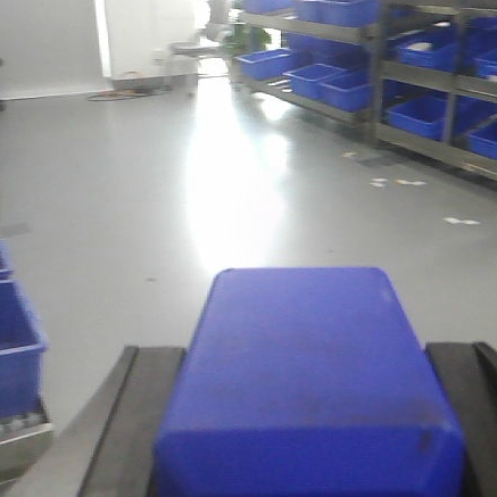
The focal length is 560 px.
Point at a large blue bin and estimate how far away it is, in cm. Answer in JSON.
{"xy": [309, 413], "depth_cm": 8.9}
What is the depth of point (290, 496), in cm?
8.3
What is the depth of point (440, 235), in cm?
260.9
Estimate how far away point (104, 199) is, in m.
2.972
